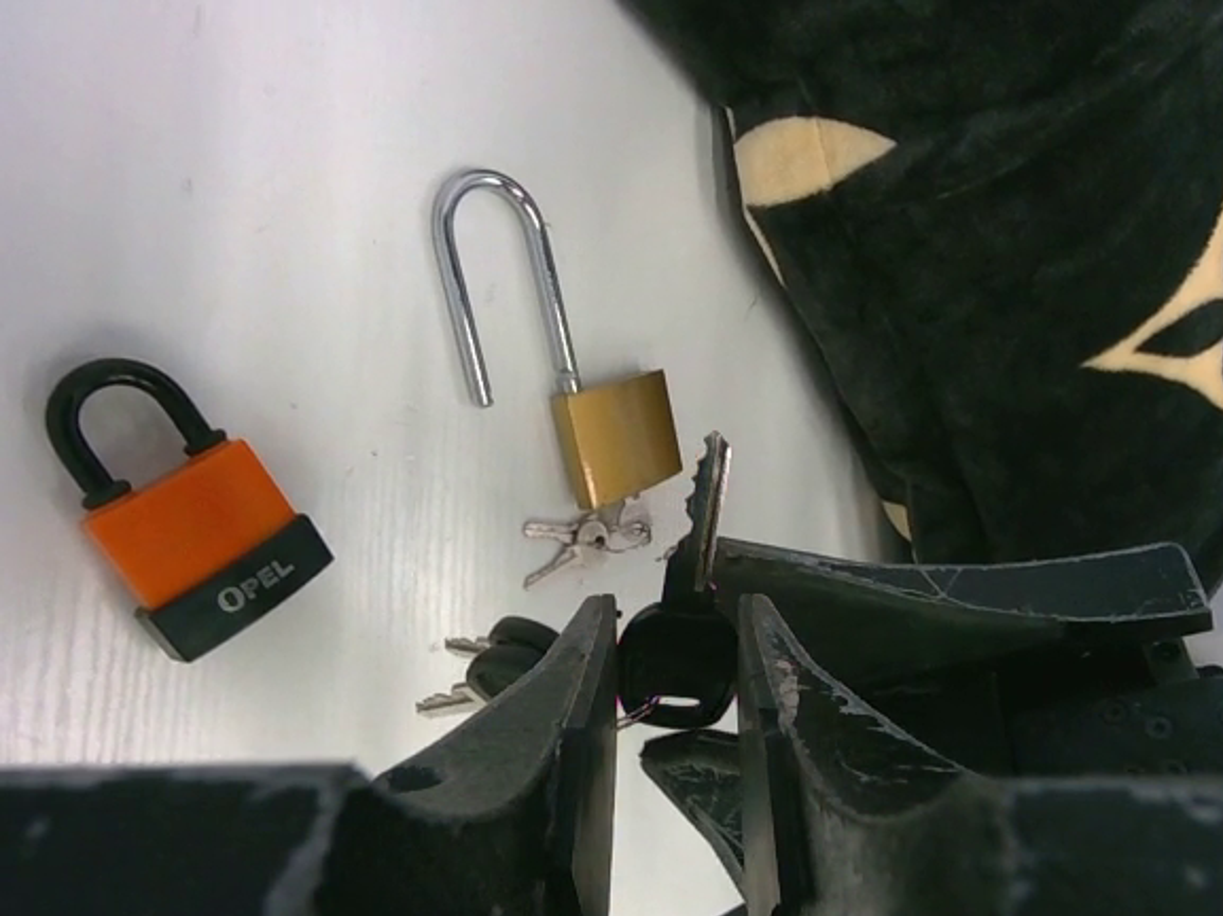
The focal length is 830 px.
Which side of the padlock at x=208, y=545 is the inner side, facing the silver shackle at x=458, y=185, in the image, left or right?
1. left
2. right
2. right
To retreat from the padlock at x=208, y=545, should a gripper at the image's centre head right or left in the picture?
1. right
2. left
1. right
